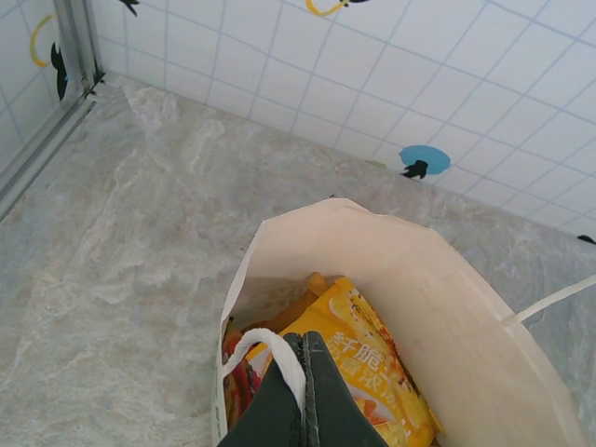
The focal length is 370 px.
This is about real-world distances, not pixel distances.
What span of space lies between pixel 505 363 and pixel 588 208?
60.3 centimetres

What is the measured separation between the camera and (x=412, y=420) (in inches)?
9.45

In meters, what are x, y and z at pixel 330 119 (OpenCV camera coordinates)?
(0.054, -0.173, 0.597)

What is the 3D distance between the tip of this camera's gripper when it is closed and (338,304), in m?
0.178

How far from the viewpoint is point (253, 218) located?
1.652 ft

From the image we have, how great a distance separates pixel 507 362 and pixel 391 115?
43.7 centimetres

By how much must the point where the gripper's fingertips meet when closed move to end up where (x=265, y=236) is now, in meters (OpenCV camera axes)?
(-0.020, -0.027, 0.120)

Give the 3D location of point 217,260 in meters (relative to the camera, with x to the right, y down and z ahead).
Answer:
(-0.099, 0.044, 0.456)

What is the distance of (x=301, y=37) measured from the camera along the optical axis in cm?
49.4

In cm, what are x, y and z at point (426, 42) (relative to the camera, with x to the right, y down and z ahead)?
(16.9, -23.7, 47.0)

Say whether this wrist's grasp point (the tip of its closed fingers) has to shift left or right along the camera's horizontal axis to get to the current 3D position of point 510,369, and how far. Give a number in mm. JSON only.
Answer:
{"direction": "right", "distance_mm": 125}

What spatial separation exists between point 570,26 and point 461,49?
11.7 cm

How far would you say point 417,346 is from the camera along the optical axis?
0.267 metres

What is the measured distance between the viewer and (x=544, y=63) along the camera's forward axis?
46.5 cm

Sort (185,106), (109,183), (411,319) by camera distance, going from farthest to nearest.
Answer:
(185,106) → (109,183) → (411,319)

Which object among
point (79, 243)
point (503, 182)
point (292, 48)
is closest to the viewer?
point (79, 243)

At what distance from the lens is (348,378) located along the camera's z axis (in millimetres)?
215

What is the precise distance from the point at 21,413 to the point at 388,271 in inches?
13.74

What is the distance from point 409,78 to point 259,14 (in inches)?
8.80

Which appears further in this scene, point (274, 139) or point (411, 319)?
point (274, 139)

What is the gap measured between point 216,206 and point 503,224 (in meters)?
0.498

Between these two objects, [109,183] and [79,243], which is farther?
[109,183]

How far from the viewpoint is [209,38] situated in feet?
1.697

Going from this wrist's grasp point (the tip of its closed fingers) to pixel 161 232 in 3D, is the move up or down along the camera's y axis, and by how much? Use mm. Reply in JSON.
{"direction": "up", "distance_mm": 24}

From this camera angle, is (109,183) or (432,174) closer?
(109,183)

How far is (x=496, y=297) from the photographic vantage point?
0.720 feet

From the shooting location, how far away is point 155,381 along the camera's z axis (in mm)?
369
